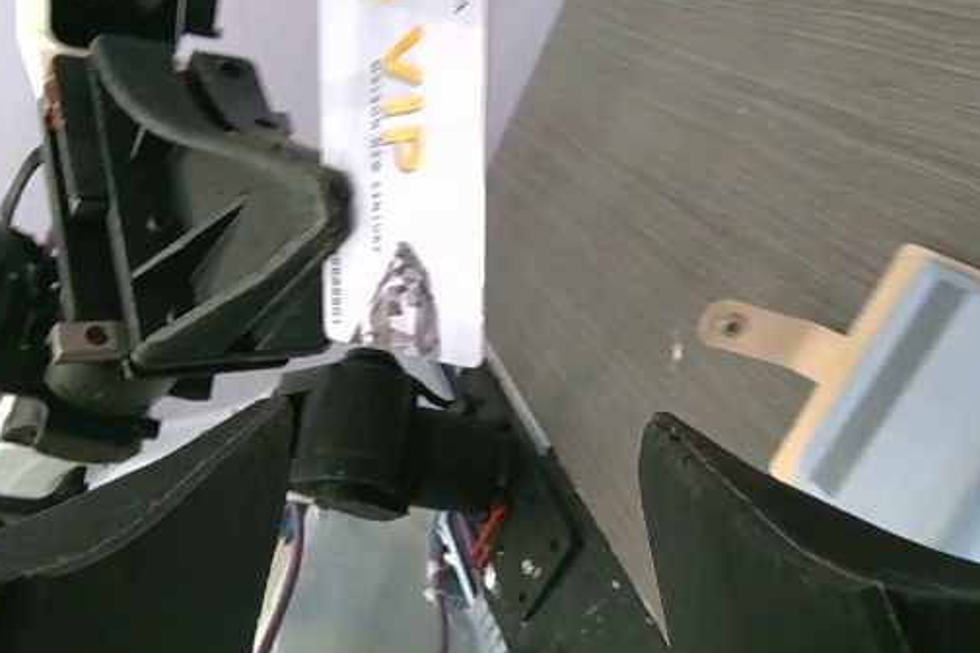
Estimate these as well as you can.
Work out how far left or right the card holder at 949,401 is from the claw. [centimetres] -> right by 15.7
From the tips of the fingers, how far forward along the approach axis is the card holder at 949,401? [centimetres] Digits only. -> 5.9
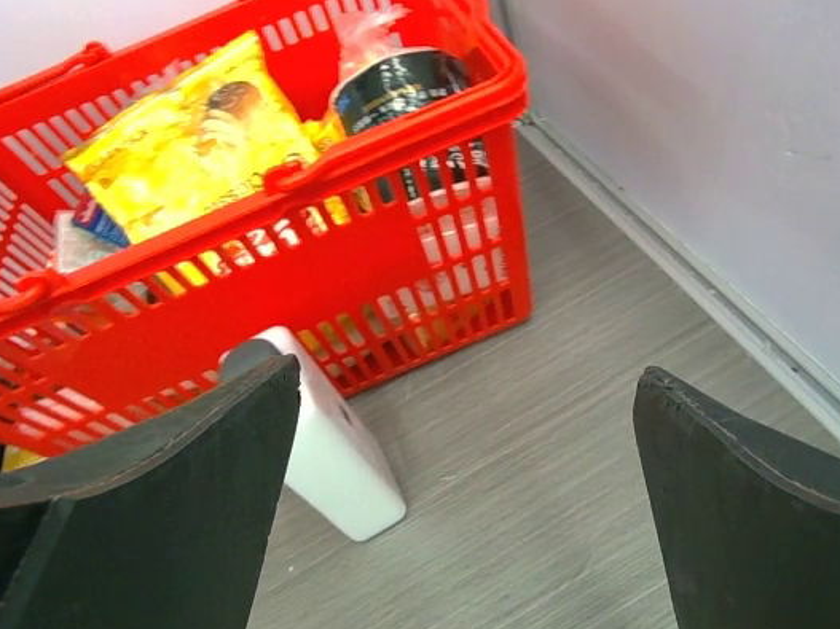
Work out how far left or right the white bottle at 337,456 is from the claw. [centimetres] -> left by 7.8
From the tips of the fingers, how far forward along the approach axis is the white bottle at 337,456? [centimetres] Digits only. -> 8.4
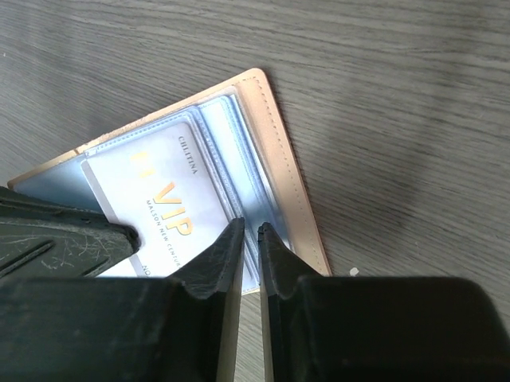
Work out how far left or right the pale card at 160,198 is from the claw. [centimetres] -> left by 4.2
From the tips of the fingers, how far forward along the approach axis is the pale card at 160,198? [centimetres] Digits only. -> 0.9
